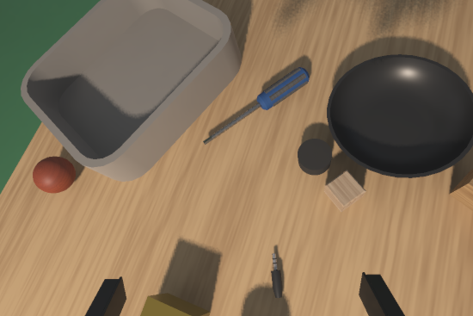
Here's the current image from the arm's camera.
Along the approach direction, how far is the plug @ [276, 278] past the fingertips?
11.0 cm
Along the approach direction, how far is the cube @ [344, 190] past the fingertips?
13.5 cm
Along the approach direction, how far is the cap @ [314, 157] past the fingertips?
16.6 cm
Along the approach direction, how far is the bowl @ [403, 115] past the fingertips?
18.7 cm
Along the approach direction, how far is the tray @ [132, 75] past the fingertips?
29.9 cm
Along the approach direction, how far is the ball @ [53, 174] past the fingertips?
19.5 cm
